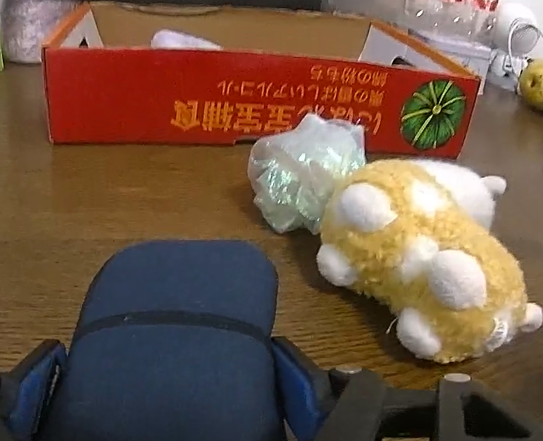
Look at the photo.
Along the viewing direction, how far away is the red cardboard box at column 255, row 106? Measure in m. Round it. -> about 0.34 m
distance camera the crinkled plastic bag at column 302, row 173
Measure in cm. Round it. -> about 24 cm
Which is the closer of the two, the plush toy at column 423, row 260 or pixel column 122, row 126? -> the plush toy at column 423, row 260
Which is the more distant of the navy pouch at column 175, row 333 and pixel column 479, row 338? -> pixel column 479, row 338
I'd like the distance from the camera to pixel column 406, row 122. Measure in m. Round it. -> about 0.37 m
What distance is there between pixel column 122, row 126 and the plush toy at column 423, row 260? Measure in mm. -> about 229 mm
